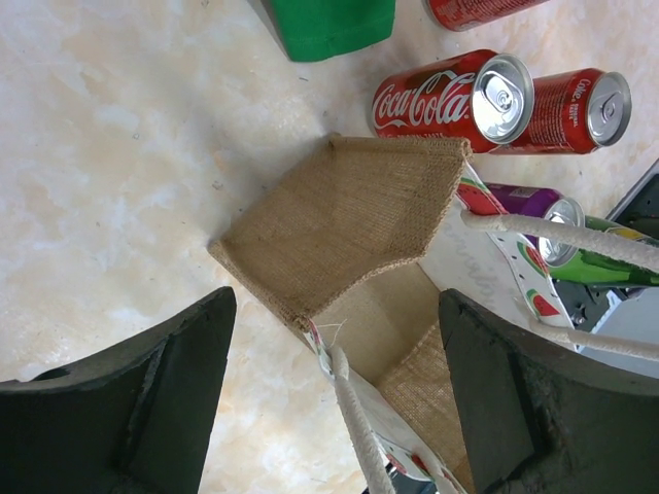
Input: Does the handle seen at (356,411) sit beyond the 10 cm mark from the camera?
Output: Yes
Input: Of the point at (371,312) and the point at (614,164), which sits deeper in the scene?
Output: point at (614,164)
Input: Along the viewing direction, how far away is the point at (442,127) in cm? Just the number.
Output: 26
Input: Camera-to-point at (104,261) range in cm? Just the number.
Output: 27
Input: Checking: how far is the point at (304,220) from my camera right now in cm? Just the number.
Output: 28
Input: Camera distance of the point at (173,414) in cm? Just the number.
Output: 9
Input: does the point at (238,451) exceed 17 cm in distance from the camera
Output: Yes
